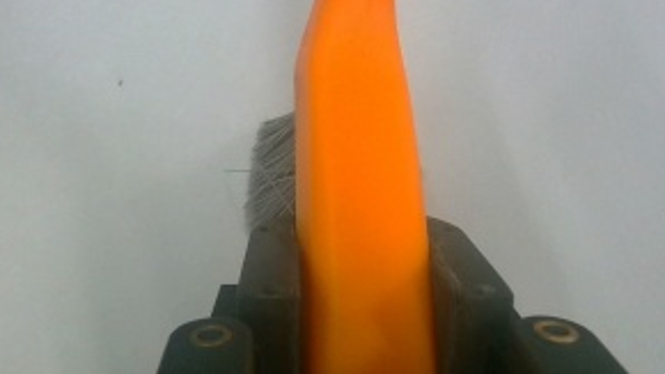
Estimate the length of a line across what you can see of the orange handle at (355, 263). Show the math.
True size ≈ 2.1 cm
Edges: (303, 263), (427, 263)
Size in the image = 427 − 303 = 124 px
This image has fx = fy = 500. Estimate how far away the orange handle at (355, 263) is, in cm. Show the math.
Depth = focal length × true size ÷ size in the image = 500 × 2.1 ÷ 124 = 8.5 cm
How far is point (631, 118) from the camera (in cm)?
15.8
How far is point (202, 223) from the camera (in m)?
0.16
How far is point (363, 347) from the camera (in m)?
0.08
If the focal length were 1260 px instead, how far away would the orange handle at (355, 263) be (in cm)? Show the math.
Depth = focal length × true size ÷ size in the image = 1260 × 2.1 ÷ 124 = 21.3 cm
